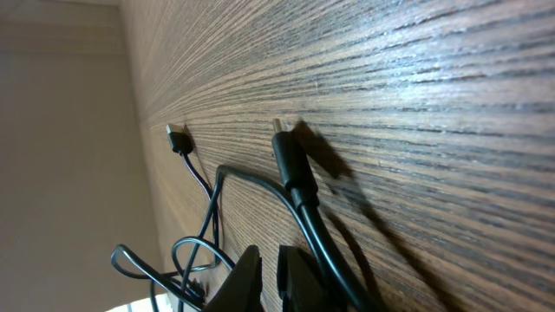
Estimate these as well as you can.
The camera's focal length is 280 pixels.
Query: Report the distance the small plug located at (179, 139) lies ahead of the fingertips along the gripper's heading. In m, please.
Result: Estimated 0.113 m.
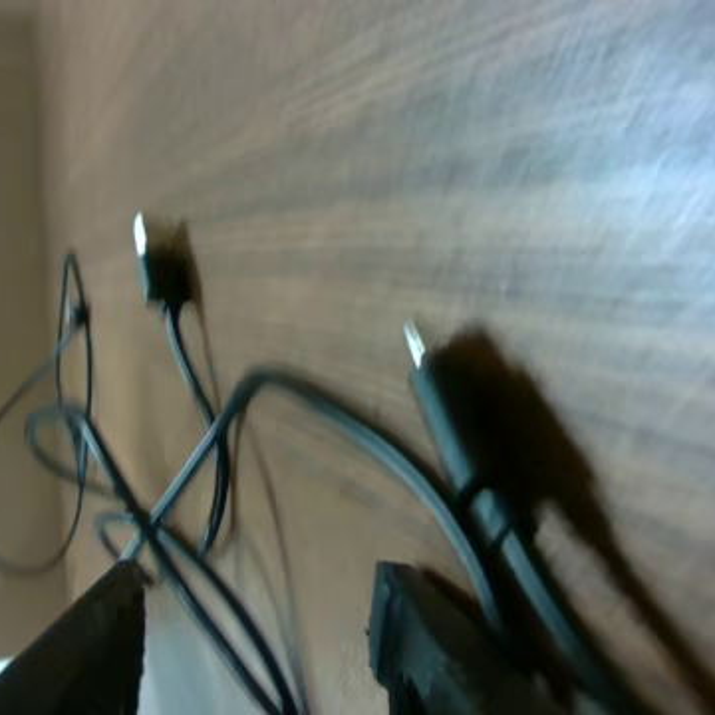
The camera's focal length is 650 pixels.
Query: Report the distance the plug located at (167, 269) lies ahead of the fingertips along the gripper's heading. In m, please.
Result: Estimated 0.110 m.
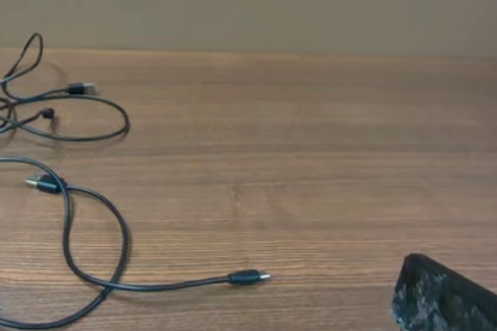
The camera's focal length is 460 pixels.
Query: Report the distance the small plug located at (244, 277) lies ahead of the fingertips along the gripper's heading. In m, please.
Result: Estimated 0.147 m.
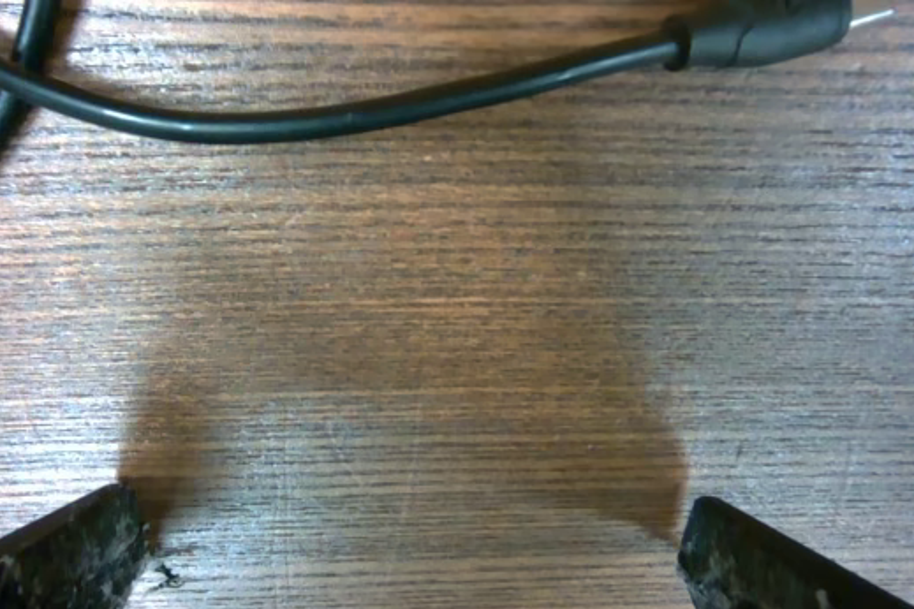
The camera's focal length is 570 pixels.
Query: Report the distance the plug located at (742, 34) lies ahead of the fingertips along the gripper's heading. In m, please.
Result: Estimated 0.006 m.
